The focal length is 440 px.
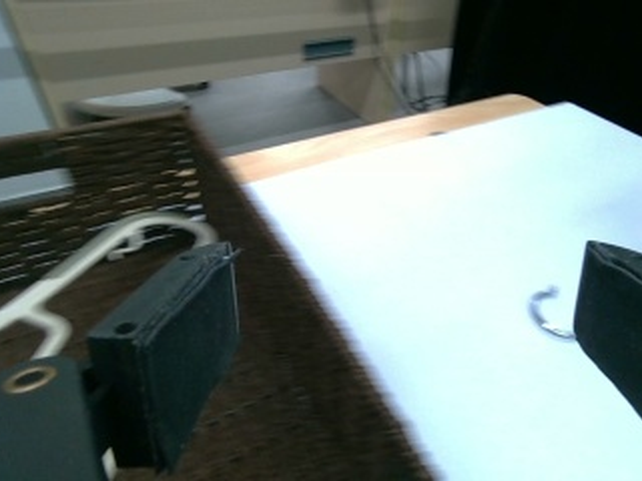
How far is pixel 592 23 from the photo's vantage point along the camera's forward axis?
1031 millimetres

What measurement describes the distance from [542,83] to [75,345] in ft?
4.431

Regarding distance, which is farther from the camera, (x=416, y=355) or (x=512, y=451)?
(x=416, y=355)

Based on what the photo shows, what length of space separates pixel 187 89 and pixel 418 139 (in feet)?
5.965

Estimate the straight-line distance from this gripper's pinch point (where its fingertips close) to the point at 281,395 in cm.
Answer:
20.1

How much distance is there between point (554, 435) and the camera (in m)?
0.267

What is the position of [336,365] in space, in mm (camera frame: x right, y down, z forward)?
(7, 54, 187)

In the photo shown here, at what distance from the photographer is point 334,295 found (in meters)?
0.359

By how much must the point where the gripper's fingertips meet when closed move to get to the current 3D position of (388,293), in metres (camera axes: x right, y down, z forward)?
(0.036, 0.037, 0.249)

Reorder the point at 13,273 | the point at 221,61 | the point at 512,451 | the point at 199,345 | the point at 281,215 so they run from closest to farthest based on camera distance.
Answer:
the point at 199,345 < the point at 512,451 < the point at 13,273 < the point at 281,215 < the point at 221,61

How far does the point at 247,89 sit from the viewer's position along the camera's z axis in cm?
216.1

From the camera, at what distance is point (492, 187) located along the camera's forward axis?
0.487 metres

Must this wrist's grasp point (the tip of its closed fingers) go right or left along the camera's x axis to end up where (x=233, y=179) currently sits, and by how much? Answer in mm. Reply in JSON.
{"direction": "left", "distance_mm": 72}

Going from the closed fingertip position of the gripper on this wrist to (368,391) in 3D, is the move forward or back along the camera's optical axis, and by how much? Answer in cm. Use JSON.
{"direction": "forward", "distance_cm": 4.7}

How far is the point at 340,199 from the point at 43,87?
1168mm

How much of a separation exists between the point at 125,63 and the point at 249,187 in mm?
1065

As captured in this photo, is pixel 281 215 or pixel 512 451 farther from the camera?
pixel 281 215

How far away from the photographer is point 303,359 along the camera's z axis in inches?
9.85

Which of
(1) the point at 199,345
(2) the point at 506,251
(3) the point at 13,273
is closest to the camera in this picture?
(1) the point at 199,345

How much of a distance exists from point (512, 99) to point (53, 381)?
31.75 inches

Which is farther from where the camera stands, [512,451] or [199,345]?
[512,451]

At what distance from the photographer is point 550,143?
572 mm

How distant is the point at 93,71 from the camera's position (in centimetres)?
128.3

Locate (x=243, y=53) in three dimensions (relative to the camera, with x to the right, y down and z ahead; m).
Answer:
(-0.248, -0.610, 1.441)

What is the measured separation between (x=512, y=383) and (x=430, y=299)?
0.091 meters

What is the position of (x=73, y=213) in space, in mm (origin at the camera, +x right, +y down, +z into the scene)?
(-187, -21, 348)

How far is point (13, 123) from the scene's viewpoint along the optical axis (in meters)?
1.233
